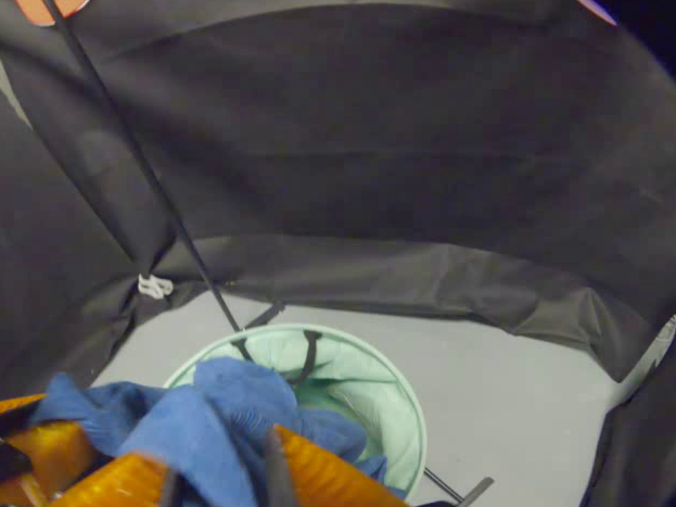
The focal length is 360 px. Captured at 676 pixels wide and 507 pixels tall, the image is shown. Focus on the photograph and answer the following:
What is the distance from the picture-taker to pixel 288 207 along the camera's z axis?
77.3cm

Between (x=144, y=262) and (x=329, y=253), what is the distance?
511 mm

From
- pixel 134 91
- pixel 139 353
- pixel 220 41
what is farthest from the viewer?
pixel 139 353

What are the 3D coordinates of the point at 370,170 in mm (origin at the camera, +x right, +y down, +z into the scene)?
(72, -183, 673)

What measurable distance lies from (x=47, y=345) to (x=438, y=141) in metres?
1.225

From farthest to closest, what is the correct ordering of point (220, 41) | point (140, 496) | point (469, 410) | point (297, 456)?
point (469, 410), point (220, 41), point (297, 456), point (140, 496)

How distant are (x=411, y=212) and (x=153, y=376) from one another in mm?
788

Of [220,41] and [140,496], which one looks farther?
[220,41]

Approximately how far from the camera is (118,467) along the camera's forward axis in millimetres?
80

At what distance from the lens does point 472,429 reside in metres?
0.634

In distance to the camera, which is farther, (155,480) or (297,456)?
(297,456)

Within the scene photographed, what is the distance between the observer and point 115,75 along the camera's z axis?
51.6cm

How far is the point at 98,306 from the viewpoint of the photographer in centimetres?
80.5

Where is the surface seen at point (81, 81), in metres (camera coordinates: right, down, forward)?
(-0.507, -0.470, 0.527)

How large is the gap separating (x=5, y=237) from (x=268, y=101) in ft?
2.523

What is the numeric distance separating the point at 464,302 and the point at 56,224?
1.093 meters

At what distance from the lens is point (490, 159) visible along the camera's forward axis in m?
0.601

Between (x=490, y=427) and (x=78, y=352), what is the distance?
116.4 cm

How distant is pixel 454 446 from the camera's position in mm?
609

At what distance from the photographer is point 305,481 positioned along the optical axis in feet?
0.294

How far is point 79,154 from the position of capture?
665 mm

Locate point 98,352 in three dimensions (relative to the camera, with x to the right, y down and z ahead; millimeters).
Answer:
(-688, 323, 793)

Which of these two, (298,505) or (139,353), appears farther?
(139,353)
